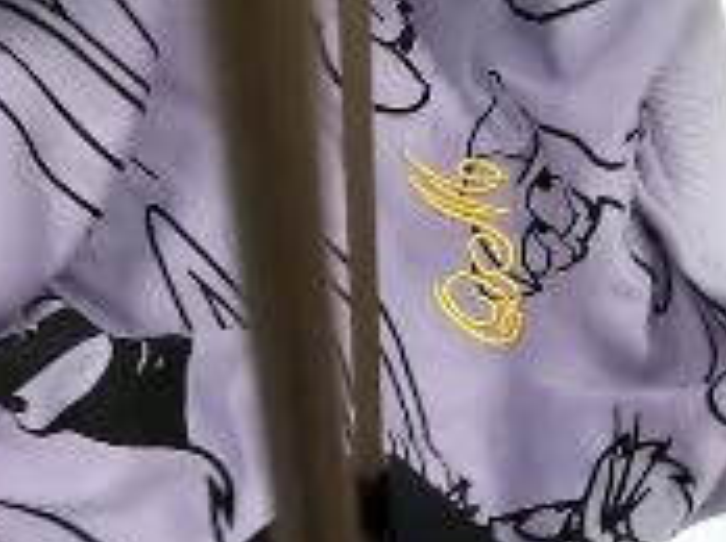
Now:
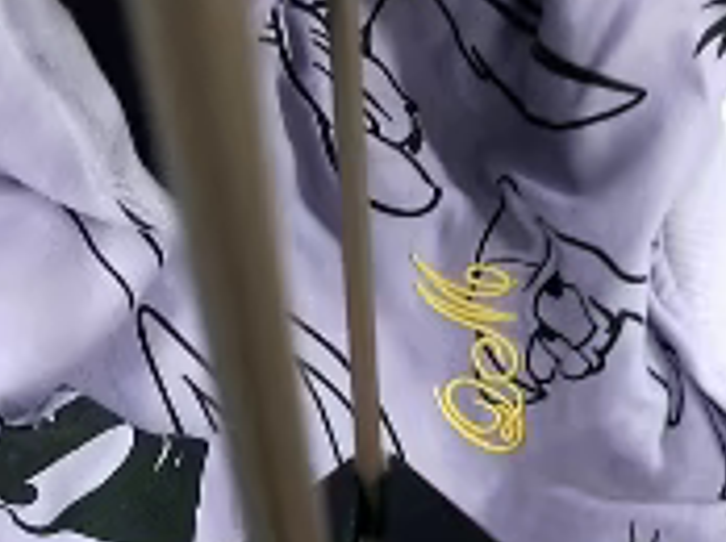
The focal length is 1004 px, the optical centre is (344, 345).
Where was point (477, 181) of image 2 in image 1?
[466, 77]
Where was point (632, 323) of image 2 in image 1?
[611, 210]
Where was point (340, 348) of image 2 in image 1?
[340, 246]
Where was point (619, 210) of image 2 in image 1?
[597, 98]
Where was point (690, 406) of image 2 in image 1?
[677, 293]
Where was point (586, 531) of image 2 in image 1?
[574, 416]
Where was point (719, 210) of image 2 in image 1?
[708, 97]
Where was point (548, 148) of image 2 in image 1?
[532, 39]
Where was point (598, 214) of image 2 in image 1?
[576, 102]
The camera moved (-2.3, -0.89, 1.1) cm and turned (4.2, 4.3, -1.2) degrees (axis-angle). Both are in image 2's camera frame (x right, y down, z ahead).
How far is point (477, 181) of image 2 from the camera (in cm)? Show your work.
In image 1: (466, 77)
Lens distortion: small
Without the rotation = (466, 77) rotated by (-4.2, -4.3, 1.2) degrees = (393, 158)
Disparity in x = 393 - 477 = -84 px
Pixels from centre = 393 - 344 = 49 px
Depth = (focal length * move right - pixels from centre * move ahead) / disparity = (1004 * (-2.3) - 49 * 1.1) / (-84) = (-2309.2 - 53.9) / (-84) = -2363.1 / (-84) = 28.1 cm
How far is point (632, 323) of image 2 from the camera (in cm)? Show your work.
In image 1: (611, 210)
Lens distortion: small
Without the rotation = (611, 210) rotated by (-4.2, -4.3, 1.2) degrees = (532, 291)
Disparity in x = 532 - 632 = -100 px
Pixels from centre = 532 - 344 = 188 px
Depth = (focal length * move right - pixels from centre * move ahead) / disparity = (1004 * (-2.3) - 188 * 1.1) / (-100) = (-2309.2 - 206.8) / (-100) = -2516 / (-100) = 25.2 cm
